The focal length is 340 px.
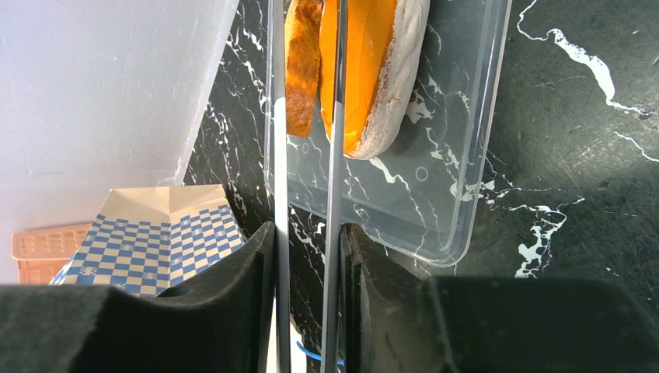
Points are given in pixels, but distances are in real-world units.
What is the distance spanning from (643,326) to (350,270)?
0.275 ft

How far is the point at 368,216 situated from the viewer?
29.9cm

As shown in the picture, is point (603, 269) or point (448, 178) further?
point (448, 178)

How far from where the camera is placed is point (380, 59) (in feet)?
0.69

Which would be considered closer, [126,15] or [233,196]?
[126,15]

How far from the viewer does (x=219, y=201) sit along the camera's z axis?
1.536 feet

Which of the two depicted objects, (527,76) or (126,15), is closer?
(527,76)

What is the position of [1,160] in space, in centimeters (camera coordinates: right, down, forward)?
(-49.7, -4.5, 50.4)

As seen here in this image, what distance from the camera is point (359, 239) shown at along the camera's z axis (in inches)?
4.71

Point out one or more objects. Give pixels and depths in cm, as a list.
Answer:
- brown slice (304, 63): 24.7 cm
- loaf (374, 70): 21.3 cm

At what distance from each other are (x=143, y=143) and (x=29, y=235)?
11.66 inches

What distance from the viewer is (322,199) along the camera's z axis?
34.5 centimetres

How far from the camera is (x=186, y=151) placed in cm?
63.6

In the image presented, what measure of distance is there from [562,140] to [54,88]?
0.58 m

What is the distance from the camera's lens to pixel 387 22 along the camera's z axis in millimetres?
203

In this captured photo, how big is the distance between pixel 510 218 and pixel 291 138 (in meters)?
0.24

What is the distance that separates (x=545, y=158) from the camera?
18.9cm

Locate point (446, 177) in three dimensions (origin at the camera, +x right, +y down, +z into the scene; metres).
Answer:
(0.082, -0.009, 0.237)
